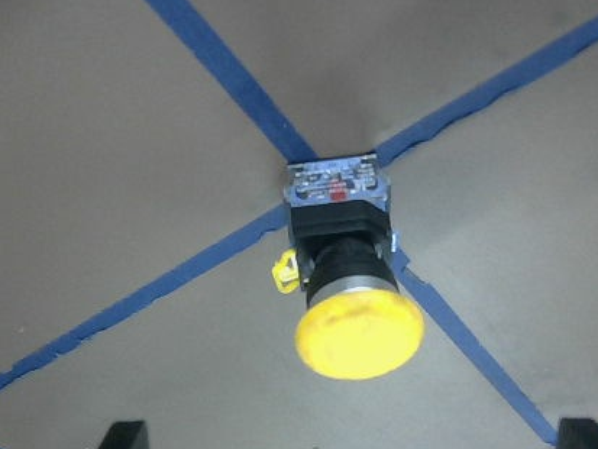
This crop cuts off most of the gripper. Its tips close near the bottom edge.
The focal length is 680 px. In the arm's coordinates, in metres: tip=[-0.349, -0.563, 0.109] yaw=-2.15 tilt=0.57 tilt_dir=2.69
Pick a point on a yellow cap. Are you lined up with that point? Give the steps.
Yellow cap: at (358, 335)
Where the gripper would land: (327, 273)
Offset right in the picture ≈ 0.008 m
Offset up in the picture ≈ -0.014 m
Picture right, in the arm's axes = (cos(yaw), sin(yaw)) = (cos(-2.15), sin(-2.15)) = (-0.547, -0.837)
Picture up, in the arm's axes = (-sin(yaw), cos(yaw)) = (0.837, -0.547)
Move = offset right × picture right + offset up × picture up = 0.008 × (-0.547, -0.837) + (-0.014) × (0.837, -0.547) = (-0.016, 0.001) m
New position = tip + move = (-0.349, -0.563) + (-0.016, 0.001) = (-0.365, -0.562) m
Distance to move = √((-0.016)² + 0.001²) = 0.016 m
Lined up (within 0.02 m)? 0.016 < 0.02, so yes
